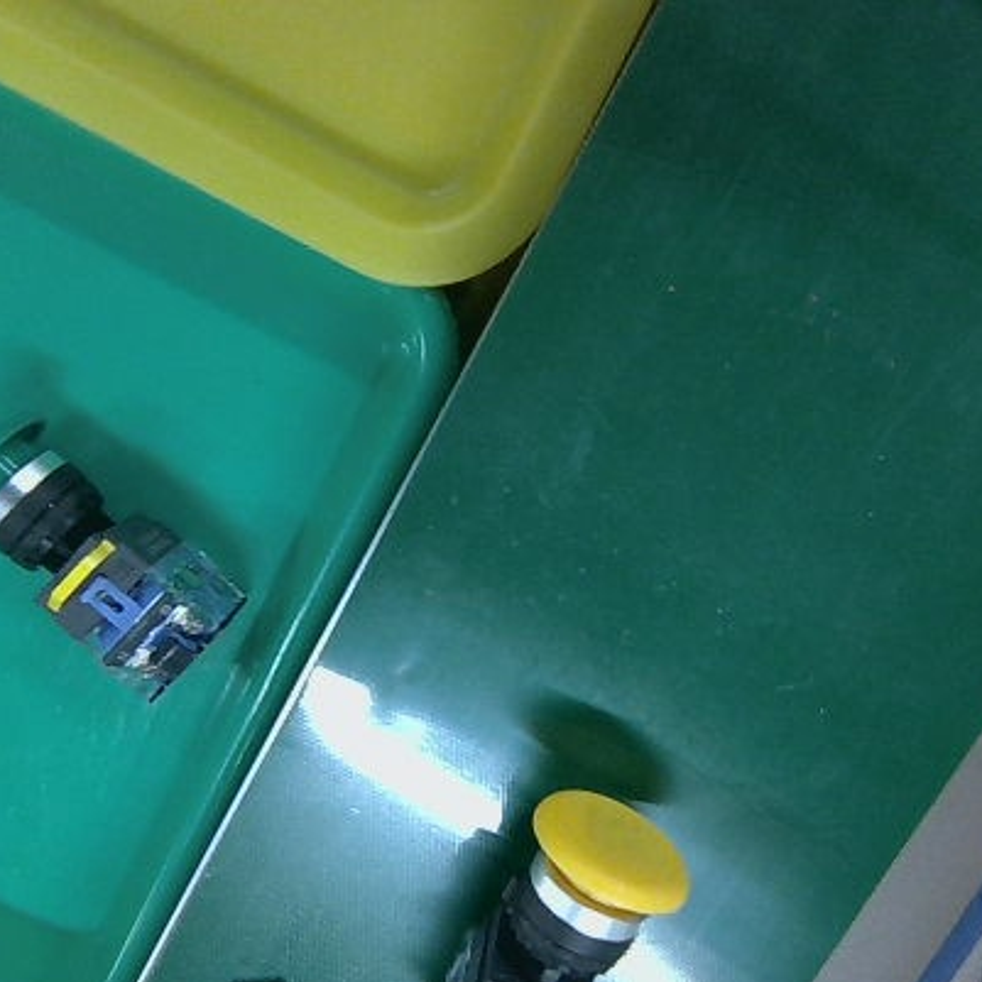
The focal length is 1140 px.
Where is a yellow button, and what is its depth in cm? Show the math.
Position in the image: (606, 846)
Endpoints: (552, 795), (668, 911)
Size in the image = sqrt((668 - 552)^2 + (911 - 795)^2) = 164 px
Physical size: about 3.7 cm
Distance = focal length * physical size / size in the image = 1140 * 3.7 / 164 = 25.7 cm
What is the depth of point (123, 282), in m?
0.311
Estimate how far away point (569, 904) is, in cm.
25.2
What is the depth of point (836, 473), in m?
0.259
